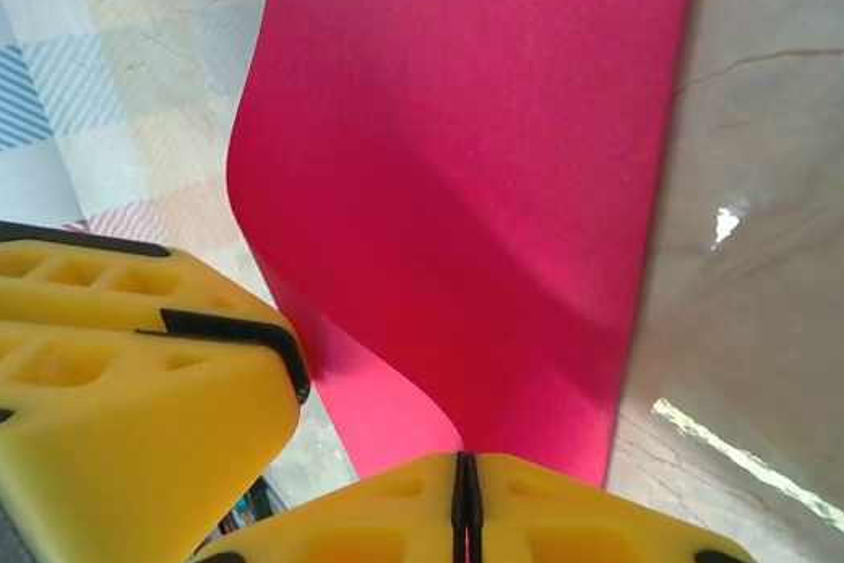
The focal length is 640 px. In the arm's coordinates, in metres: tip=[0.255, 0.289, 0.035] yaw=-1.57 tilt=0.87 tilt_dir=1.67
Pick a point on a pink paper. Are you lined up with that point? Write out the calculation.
Pink paper: at (452, 120)
Going straight down, the gripper lands at: (574, 407)
Error right in the image ≈ -0.029 m
Error up in the image ≈ 0.042 m
Image right, in the arm's axes = (cos(yaw), sin(yaw)) = (cos(-1.57), sin(-1.57)) = (0.001, -1.000)
Image up, in the arm's axes = (-sin(yaw), cos(yaw)) = (1.000, 0.001)
Move = error right × image right + error up × image up = -0.029 × (0.001, -1.000) + 0.042 × (1.000, 0.001) = (0.042, 0.029) m
Goal = tip + move = (0.255, 0.289) + (0.042, 0.029) = (0.297, 0.318) m
Distance to move = √(0.042² + 0.029²) = 0.051 m
Lined up (within 0.02 m)? 0.051 ≥ 0.02, so no
